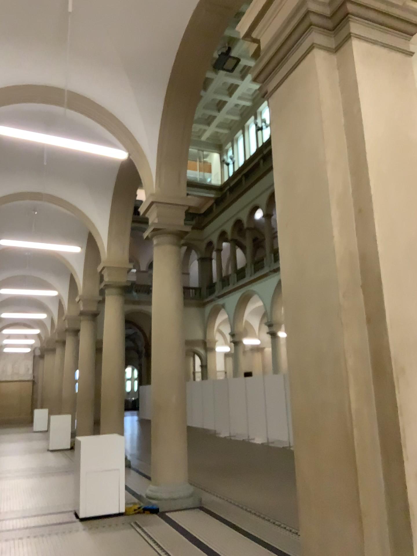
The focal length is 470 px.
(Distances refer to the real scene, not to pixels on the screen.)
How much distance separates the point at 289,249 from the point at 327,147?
0.75 meters

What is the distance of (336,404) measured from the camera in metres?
2.84

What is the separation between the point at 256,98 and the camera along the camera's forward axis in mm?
3986

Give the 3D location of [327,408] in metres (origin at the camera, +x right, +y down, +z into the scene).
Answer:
(0.74, 0.82, 2.91)

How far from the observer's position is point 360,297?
9.34 ft

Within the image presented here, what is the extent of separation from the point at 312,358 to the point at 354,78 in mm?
1906

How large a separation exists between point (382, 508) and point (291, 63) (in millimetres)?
3064

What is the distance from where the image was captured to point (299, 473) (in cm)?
304

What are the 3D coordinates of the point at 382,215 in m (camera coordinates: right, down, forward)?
(1.08, -0.38, 2.92)

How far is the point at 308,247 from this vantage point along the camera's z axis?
318 centimetres

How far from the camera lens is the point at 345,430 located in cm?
273

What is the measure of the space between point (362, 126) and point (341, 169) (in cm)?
31

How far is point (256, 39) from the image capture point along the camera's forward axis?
395cm

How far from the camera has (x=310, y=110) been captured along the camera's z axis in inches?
128

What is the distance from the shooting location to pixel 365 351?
2.76m

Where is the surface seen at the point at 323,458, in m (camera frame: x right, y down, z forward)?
(0.71, 1.13, 2.90)
